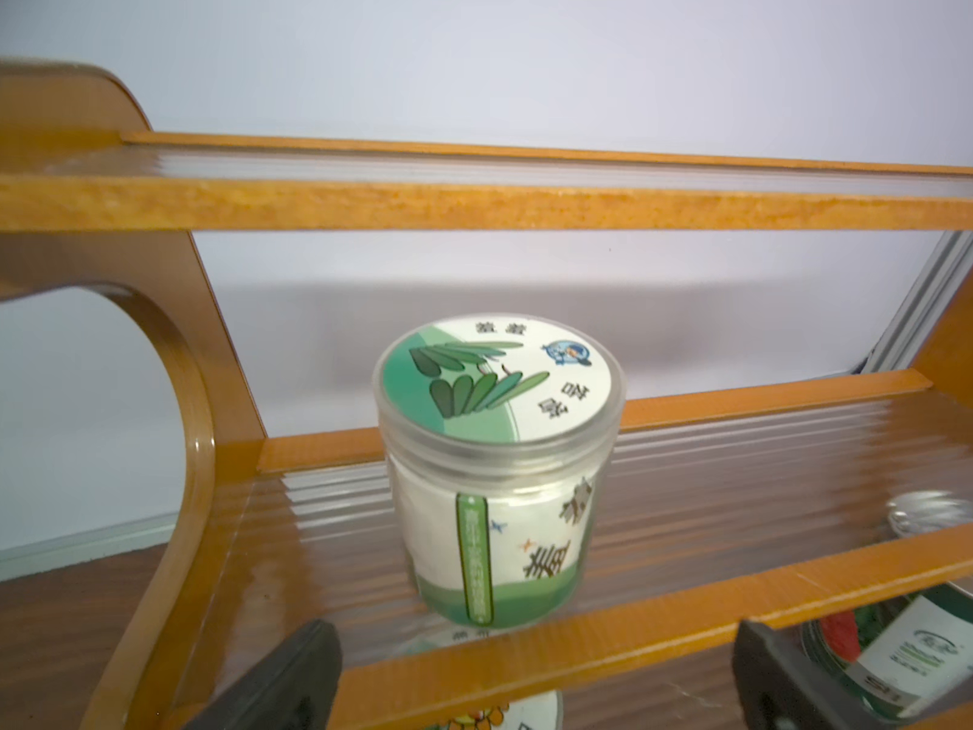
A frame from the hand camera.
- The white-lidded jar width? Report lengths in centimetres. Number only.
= 7.0
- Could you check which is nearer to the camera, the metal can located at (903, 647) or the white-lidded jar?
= white-lidded jar
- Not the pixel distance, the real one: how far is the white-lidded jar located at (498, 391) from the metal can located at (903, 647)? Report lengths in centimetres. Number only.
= 27.5
